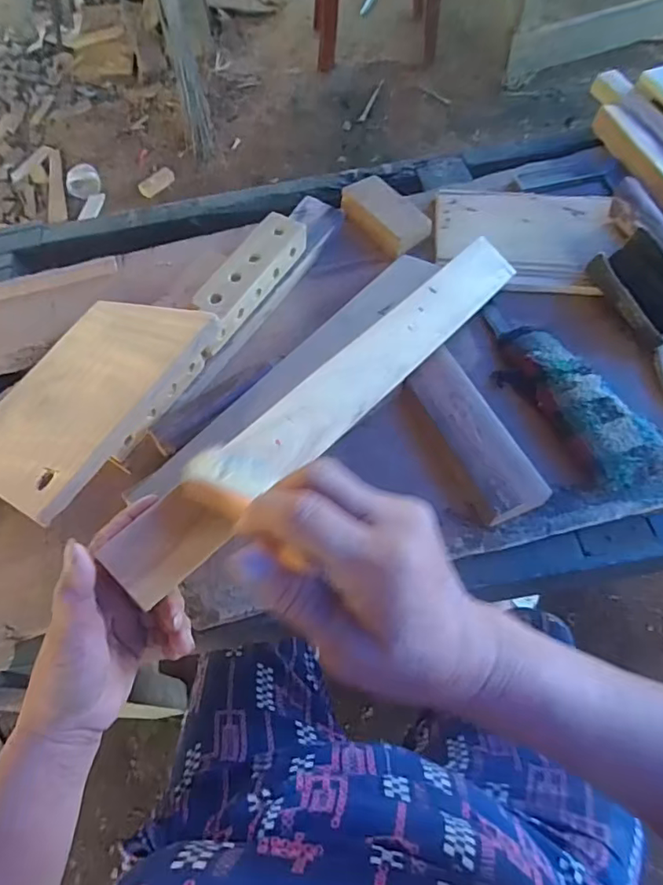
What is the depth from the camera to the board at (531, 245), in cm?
54.4
